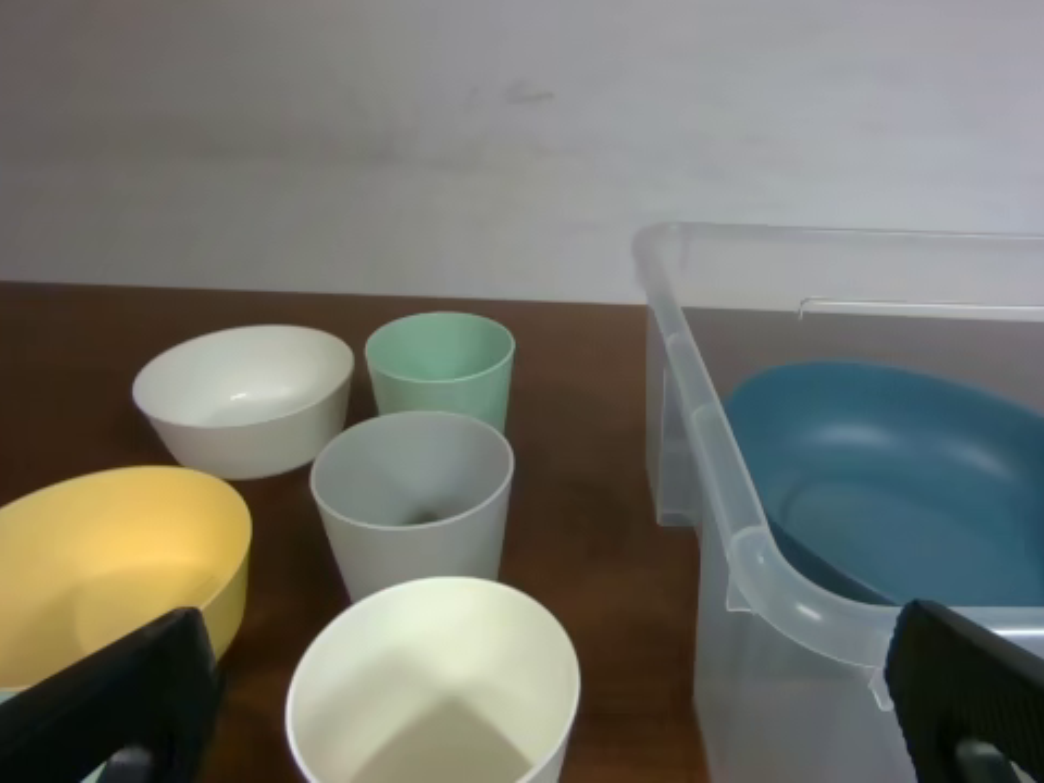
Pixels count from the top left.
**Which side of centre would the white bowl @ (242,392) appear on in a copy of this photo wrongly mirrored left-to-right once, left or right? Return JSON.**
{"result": "right"}

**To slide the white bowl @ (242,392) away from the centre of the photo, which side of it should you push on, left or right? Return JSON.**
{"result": "right"}

